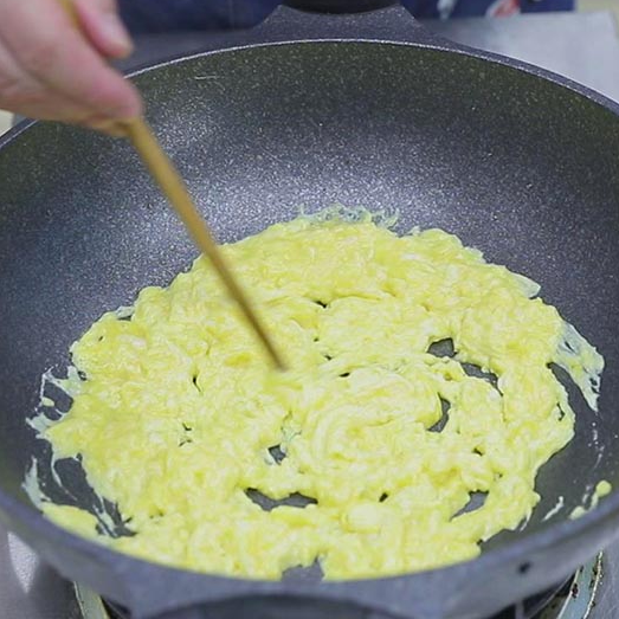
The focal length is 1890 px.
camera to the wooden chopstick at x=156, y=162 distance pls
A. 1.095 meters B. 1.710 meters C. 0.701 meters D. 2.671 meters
C
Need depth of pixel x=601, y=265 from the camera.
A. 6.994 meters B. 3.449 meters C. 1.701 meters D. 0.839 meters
D
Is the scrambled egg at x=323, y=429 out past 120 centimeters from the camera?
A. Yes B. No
B
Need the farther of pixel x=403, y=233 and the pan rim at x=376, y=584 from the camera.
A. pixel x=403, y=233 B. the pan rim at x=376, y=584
A
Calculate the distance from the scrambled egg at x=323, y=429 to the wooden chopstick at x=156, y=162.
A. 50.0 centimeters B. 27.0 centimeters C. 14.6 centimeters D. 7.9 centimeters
C
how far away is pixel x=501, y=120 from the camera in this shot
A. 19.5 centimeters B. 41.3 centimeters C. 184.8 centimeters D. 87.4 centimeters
D
